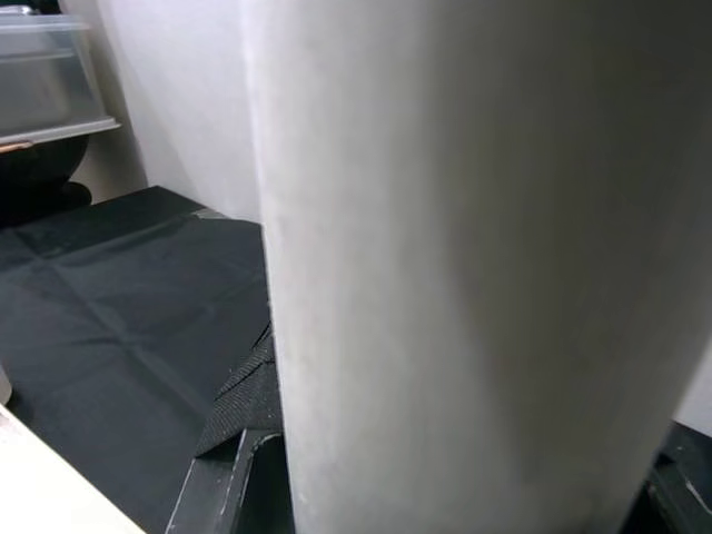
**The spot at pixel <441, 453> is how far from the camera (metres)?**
Approximately 0.051 m

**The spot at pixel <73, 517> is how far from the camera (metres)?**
Approximately 0.205 m

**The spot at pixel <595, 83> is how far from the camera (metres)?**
Approximately 0.036 m

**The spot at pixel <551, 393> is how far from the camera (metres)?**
Approximately 0.048 m

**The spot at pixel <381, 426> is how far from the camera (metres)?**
Approximately 0.051 m

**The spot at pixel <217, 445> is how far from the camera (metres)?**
Approximately 0.063 m

